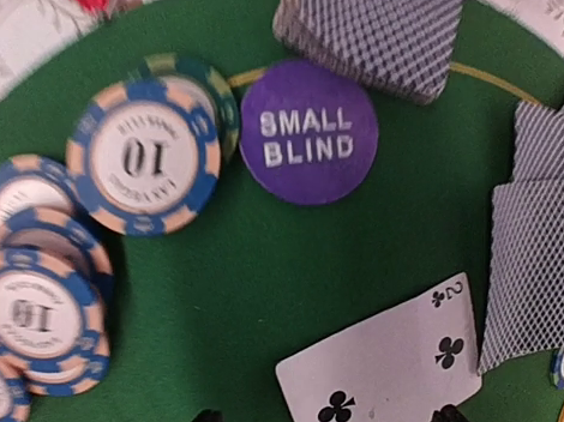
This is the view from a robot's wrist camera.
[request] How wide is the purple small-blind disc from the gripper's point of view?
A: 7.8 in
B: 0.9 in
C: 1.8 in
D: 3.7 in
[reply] C
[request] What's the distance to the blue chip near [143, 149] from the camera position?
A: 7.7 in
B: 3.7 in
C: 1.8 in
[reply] B
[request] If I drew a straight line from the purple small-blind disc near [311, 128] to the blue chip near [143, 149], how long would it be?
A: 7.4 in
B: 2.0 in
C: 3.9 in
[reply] B
